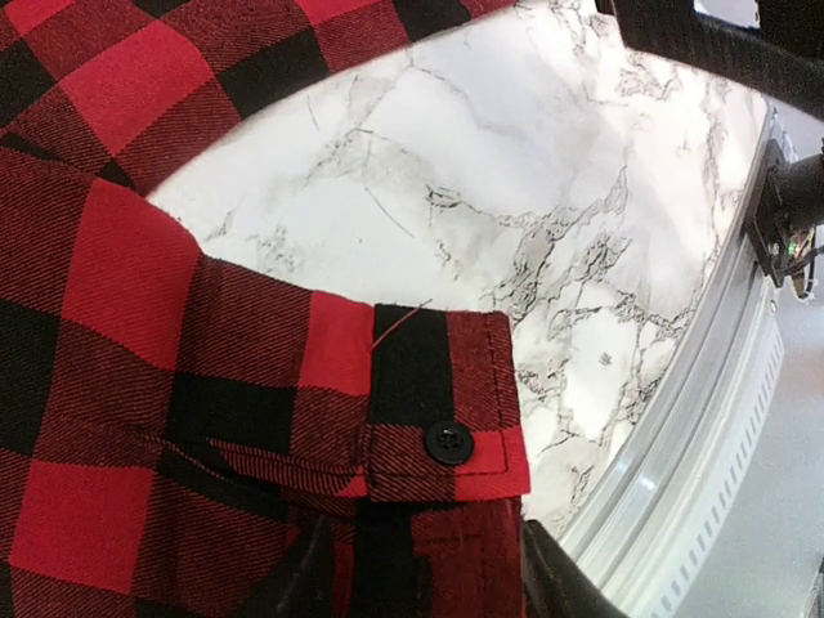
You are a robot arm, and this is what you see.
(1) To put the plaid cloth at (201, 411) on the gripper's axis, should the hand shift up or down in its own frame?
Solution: up
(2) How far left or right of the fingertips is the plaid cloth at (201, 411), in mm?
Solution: left by 57 mm
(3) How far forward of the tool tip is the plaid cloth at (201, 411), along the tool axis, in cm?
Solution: roughly 1.9 cm
